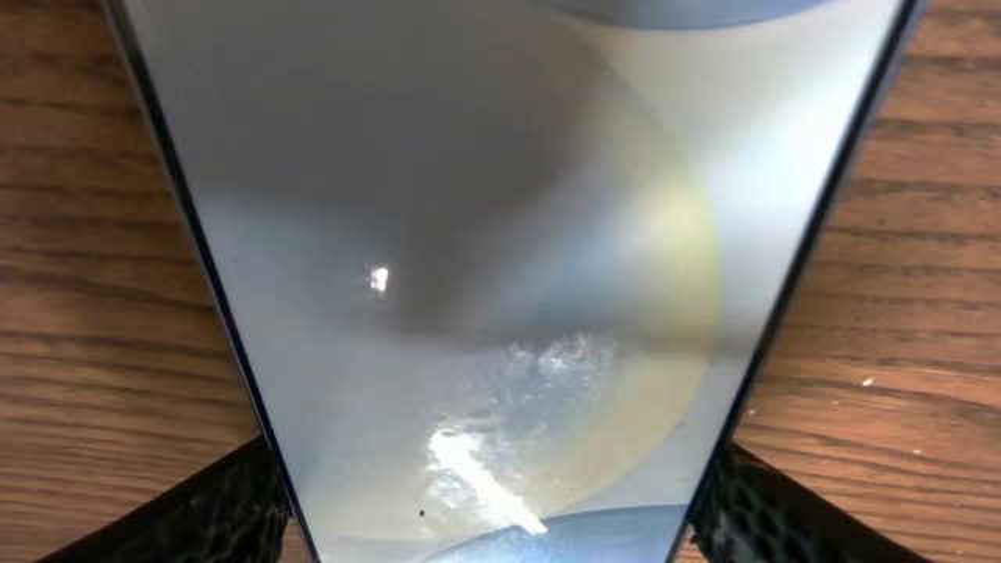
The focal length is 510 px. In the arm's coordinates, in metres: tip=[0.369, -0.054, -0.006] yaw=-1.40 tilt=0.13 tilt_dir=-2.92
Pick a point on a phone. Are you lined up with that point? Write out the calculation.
Phone: pixel (501, 282)
Spot straight below the gripper: (496, 462)
Offset right in the picture ≈ 0.001 m
Offset up in the picture ≈ 0.043 m
Picture right, in the arm's axes = (cos(yaw), sin(yaw)) = (cos(-1.40), sin(-1.40)) = (0.170, -0.985)
Picture up, in the arm's axes = (-sin(yaw), cos(yaw)) = (0.985, 0.170)
Move = offset right * picture right + offset up * picture up = 0.001 * (0.170, -0.985) + 0.043 * (0.985, 0.170) = (0.043, 0.006) m
New position = tip + move = (0.369, -0.054) + (0.043, 0.006) = (0.412, -0.048) m
Distance to move = sqrt(0.043^2 + 0.006^2) = 0.043 m
Lined up (within 0.02 m)? 0.043 >= 0.02, so no
